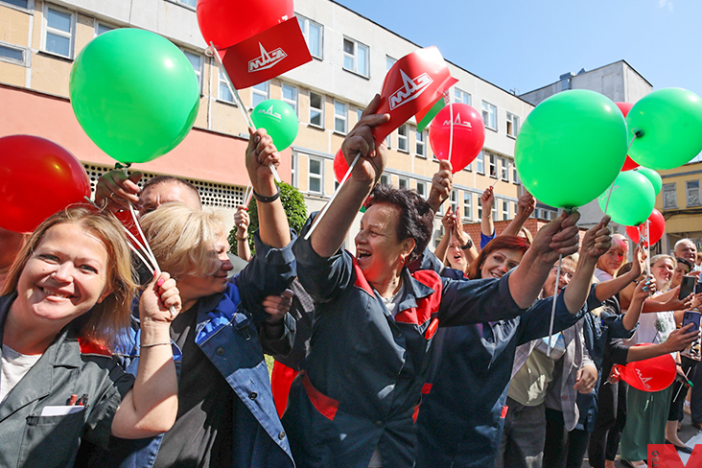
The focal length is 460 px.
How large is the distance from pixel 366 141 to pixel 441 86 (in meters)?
0.38

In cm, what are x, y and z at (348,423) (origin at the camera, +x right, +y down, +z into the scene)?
(-1, 72, 174)

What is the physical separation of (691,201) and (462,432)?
3923cm

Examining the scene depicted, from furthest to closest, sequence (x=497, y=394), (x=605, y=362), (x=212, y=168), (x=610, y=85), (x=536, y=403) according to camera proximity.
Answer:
(x=610, y=85), (x=212, y=168), (x=605, y=362), (x=536, y=403), (x=497, y=394)

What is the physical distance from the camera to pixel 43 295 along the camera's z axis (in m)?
1.41

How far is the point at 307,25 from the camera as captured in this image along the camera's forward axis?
58.0 feet

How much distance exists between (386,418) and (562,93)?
1.57 meters

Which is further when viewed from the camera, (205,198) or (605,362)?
(205,198)

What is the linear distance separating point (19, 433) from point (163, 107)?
1144 millimetres

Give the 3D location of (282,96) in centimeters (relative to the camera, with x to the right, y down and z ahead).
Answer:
(-247, -497, 1690)

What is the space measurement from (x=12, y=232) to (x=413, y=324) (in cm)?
188

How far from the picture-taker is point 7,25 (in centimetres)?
1144

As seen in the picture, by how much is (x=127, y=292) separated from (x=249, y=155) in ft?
2.06

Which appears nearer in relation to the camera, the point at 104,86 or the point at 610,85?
the point at 104,86

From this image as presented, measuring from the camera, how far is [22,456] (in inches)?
51.3

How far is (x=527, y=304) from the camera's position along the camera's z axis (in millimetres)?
1979

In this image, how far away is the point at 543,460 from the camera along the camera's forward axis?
10.0ft

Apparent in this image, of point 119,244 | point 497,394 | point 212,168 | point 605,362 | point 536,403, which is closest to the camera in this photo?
point 119,244

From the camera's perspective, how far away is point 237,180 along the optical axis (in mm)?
12110

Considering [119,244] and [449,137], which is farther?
[449,137]

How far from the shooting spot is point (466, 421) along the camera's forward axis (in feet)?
7.66

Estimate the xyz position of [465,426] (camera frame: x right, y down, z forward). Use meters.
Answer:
(0.59, 0.98, 2.33)

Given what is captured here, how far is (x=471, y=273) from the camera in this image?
3.13 m
